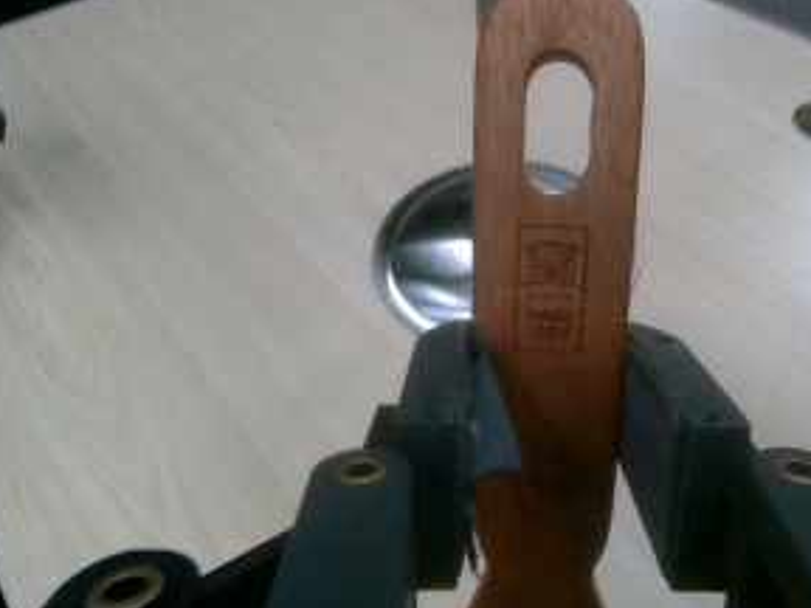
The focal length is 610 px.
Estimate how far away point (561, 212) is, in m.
0.088
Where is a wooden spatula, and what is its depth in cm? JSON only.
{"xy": [550, 237], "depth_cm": 8.9}
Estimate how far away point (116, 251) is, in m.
0.358
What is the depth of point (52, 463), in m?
0.280
